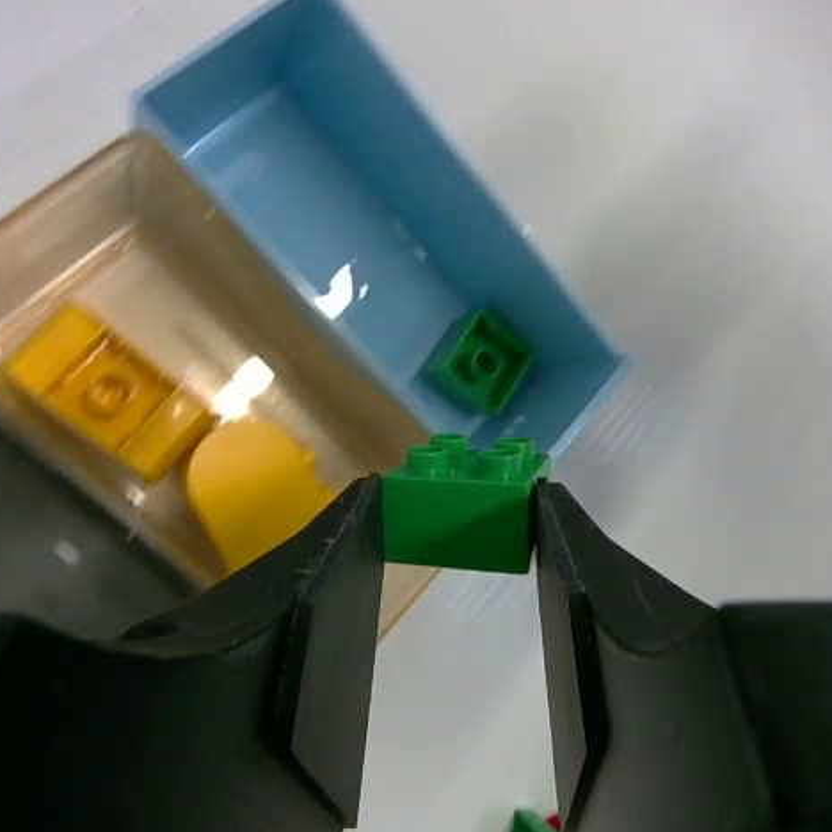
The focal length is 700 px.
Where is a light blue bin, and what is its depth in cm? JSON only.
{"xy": [290, 120], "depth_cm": 27.5}
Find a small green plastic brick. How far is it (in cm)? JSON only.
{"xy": [459, 502], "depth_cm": 14.1}
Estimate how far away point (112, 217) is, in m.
0.231
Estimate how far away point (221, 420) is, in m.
0.262
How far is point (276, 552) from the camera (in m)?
0.103
